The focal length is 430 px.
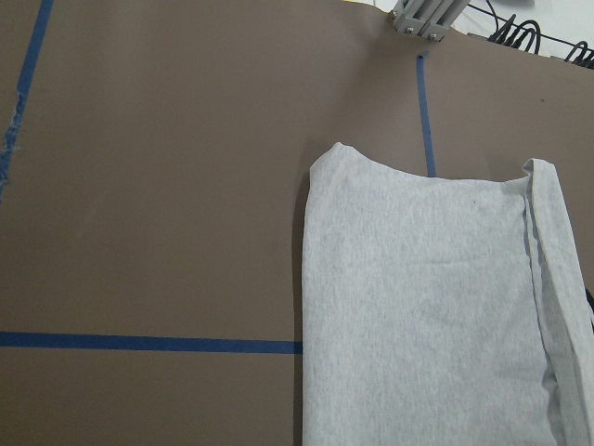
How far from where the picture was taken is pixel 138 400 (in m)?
0.313

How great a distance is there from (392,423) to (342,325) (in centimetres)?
8.8

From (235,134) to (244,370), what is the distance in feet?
0.704

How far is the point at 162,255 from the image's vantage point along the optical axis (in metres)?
0.353

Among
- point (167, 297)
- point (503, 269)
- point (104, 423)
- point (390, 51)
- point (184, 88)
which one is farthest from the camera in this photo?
point (390, 51)

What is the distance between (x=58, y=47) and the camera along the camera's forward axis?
1.280 ft

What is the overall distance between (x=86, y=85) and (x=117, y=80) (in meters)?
0.027

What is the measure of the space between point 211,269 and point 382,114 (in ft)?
0.844

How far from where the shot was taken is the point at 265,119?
0.429 m

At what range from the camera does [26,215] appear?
33.4 centimetres

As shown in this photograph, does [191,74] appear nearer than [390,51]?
Yes

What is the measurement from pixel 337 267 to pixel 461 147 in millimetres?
221

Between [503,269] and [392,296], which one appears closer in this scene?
[392,296]

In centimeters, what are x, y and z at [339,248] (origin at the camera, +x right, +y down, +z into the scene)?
(3.9, 2.1, 40.1)

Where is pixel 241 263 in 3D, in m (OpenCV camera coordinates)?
(-0.048, 0.032, 0.370)

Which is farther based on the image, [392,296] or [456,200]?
[456,200]

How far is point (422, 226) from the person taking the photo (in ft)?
1.438

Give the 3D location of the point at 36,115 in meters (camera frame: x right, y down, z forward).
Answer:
(-0.220, -0.093, 0.363)

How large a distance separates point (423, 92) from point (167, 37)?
0.947ft

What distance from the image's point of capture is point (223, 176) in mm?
394

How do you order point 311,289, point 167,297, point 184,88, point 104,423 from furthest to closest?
point 184,88 → point 311,289 → point 167,297 → point 104,423

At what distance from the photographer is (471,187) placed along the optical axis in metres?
0.474

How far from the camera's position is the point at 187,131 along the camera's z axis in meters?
0.399
